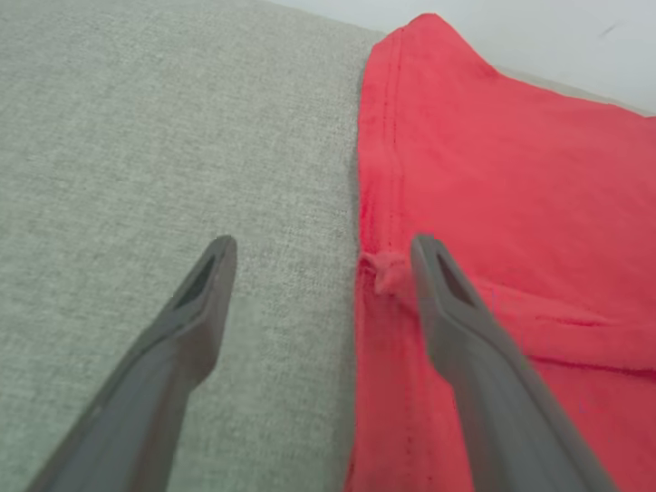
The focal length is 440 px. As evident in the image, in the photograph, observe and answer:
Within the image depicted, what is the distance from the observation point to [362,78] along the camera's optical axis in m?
0.221

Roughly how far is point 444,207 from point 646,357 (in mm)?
85

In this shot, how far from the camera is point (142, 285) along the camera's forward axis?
0.126m

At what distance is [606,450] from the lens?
0.127 metres

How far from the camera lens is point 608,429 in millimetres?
133

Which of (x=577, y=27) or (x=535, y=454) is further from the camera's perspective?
(x=577, y=27)

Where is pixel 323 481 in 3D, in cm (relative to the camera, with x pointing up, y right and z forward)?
(-5.8, -0.1, 10.8)

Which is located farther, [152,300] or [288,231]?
[288,231]

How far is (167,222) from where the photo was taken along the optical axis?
0.140 meters

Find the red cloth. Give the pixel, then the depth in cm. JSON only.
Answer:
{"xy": [599, 272], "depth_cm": 17.8}

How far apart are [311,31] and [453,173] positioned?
12.1cm

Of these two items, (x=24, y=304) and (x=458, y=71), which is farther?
(x=458, y=71)

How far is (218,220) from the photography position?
144 mm

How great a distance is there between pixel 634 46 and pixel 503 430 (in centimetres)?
50.4

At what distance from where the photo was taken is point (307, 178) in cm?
16.5

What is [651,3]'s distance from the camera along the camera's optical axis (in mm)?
392

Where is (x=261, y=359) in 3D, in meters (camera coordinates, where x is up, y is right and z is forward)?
(-0.031, -0.018, 0.121)

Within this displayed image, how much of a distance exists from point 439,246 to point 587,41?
446mm
